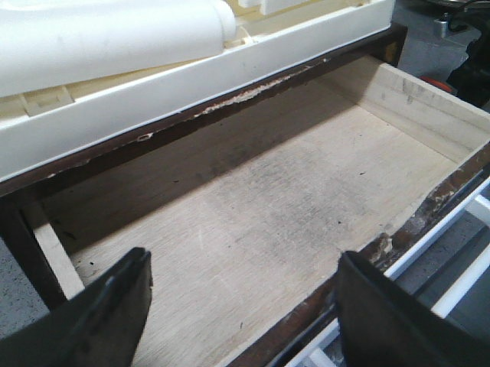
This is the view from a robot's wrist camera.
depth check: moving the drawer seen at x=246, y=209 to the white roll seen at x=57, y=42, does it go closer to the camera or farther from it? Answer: Closer.
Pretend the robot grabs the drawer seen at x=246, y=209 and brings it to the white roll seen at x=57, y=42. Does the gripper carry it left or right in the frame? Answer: Left.
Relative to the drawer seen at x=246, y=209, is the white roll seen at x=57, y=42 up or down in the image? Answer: Up.
